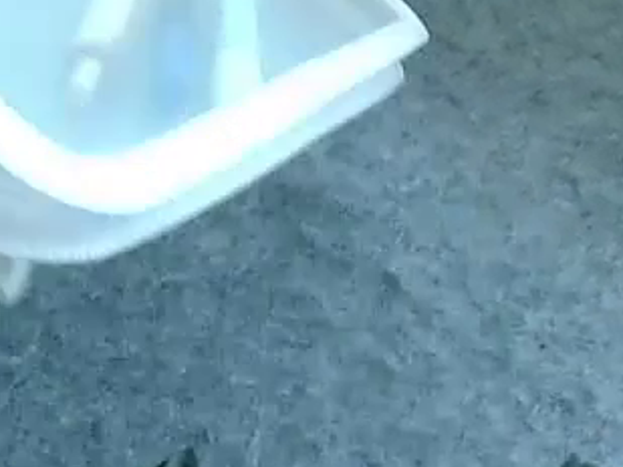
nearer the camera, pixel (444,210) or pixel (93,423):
Pixel (93,423).
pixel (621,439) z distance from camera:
290 mm.
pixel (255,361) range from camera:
299 mm.
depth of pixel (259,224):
327 mm.
